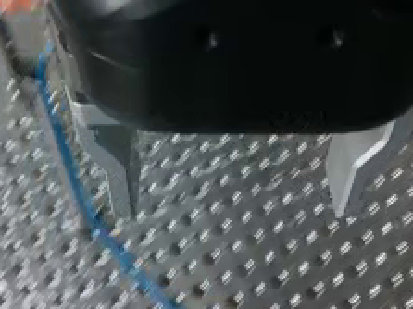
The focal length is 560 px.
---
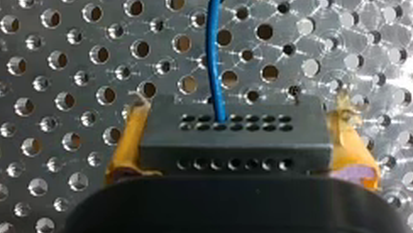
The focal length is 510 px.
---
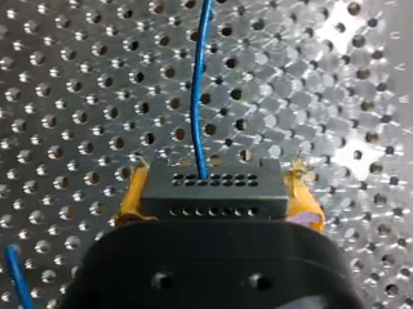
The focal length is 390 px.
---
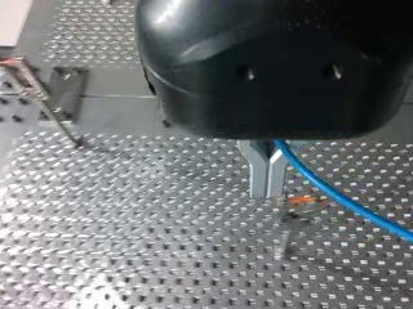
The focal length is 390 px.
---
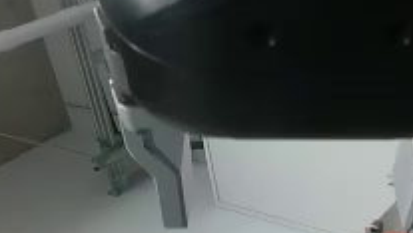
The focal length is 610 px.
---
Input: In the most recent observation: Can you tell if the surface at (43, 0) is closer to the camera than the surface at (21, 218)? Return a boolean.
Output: false
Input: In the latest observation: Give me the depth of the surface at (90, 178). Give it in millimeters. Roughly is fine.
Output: approx. 2377 mm
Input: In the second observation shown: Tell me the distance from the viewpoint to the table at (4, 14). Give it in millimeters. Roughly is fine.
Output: approx. 249 mm
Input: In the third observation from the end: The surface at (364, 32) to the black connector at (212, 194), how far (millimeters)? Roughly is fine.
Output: approx. 186 mm
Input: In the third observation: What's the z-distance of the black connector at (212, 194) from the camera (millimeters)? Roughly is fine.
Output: approx. 111 mm
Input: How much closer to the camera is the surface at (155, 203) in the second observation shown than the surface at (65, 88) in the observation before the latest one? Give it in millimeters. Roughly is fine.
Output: 516 mm
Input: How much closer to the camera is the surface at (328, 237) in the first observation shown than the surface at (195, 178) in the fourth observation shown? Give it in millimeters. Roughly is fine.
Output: 180 mm
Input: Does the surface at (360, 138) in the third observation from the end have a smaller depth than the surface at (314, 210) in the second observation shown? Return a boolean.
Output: false
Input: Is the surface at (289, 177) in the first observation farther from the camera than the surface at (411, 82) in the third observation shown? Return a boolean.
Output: true
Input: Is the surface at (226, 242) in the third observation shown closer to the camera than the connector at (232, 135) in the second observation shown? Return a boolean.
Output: true
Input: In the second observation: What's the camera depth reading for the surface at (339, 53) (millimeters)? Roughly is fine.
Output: approx. 238 mm
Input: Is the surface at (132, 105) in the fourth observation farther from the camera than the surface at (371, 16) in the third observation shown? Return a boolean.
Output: true
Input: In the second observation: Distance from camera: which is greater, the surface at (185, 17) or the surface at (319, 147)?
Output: the surface at (185, 17)
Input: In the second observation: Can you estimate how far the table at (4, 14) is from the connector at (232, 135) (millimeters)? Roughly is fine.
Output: approx. 179 mm
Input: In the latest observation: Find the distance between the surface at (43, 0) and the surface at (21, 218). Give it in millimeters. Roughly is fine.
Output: approx. 940 mm
